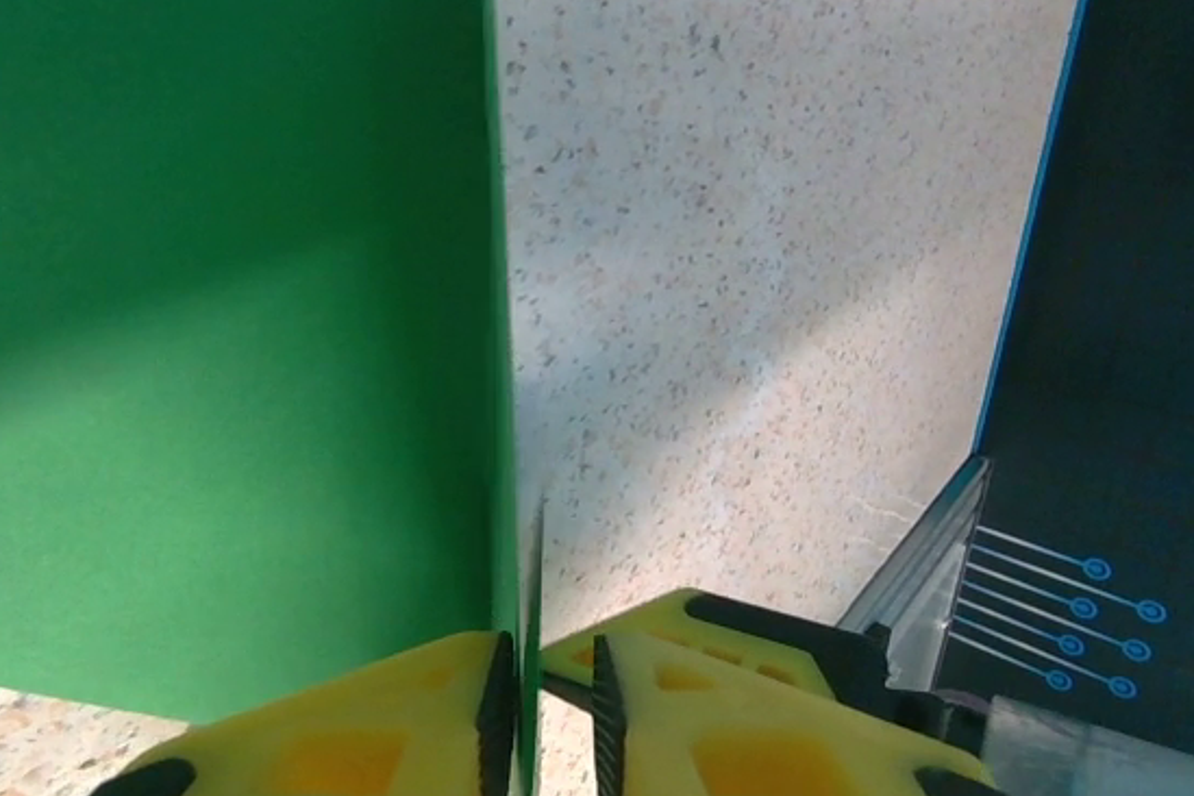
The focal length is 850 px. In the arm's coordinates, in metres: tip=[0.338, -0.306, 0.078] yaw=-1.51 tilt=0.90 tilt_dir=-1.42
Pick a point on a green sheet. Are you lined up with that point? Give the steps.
Green sheet: pixel (177, 303)
Spot straight below the gripper: (235, 483)
Offset right in the image ~ -0.004 m
Offset up in the image ~ 0.030 m
Image right, in the arm's axes = (cos(yaw), sin(yaw)) = (cos(-1.51), sin(-1.51)) = (0.061, -0.998)
Image up, in the arm's axes = (-sin(yaw), cos(yaw)) = (0.998, 0.061)
Move = offset right * image right + offset up * image up = -0.004 * (0.061, -0.998) + 0.030 * (0.998, 0.061) = (0.030, 0.006) m
New position = tip + move = (0.338, -0.306) + (0.030, 0.006) = (0.368, -0.300) m
Distance to move = sqrt(0.030**2 + 0.006**2) = 0.031 m
Lined up (within 0.02 m)? 0.031 >= 0.02, so no
